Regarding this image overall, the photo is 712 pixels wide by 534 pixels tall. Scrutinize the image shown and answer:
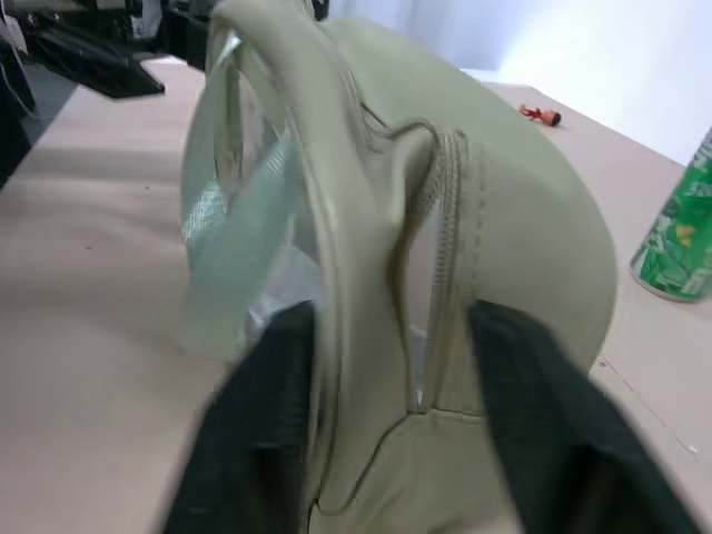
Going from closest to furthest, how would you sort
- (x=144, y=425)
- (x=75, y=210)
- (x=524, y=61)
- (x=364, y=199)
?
1. (x=364, y=199)
2. (x=144, y=425)
3. (x=75, y=210)
4. (x=524, y=61)

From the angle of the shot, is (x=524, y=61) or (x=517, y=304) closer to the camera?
(x=517, y=304)

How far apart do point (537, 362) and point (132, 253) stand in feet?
0.918

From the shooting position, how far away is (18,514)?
0.161 meters

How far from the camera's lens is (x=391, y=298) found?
0.092 metres

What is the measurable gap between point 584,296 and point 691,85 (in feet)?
2.103

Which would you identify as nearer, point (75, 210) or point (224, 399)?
point (224, 399)

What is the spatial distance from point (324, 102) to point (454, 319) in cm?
5.5

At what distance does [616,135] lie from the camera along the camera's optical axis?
0.647 metres

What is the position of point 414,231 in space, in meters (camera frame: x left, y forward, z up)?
(-0.013, 0.093, 0.007)

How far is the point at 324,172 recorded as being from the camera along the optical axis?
0.287 ft

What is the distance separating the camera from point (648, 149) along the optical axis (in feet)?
1.995

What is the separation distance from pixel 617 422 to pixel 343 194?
0.060 metres

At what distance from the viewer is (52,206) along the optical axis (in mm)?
323

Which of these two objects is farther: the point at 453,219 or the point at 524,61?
the point at 524,61

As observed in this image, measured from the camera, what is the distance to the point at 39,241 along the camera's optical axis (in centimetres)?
28.8

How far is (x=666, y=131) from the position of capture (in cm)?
59.1

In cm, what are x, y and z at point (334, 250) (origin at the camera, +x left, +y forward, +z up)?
(0.3, 8.3, 0.3)

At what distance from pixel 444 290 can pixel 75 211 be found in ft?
1.051

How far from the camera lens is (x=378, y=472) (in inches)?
4.04

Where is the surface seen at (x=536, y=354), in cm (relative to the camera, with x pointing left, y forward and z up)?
(-3.2, 7.5, -1.5)

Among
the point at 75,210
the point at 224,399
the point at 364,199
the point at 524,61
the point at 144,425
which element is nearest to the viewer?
the point at 224,399

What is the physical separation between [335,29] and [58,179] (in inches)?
12.67
